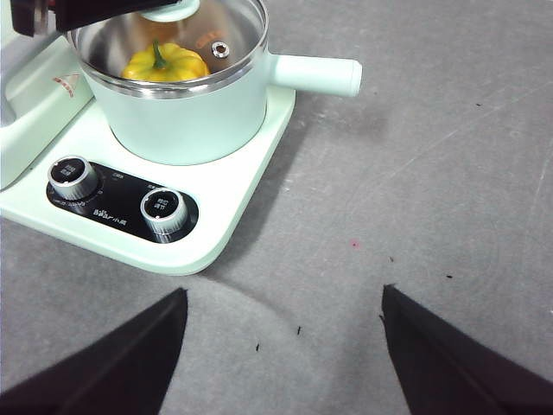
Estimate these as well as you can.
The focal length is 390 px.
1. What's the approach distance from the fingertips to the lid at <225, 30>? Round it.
Estimated 28 centimetres.
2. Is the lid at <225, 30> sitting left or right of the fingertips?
Left, as far as I can tell.
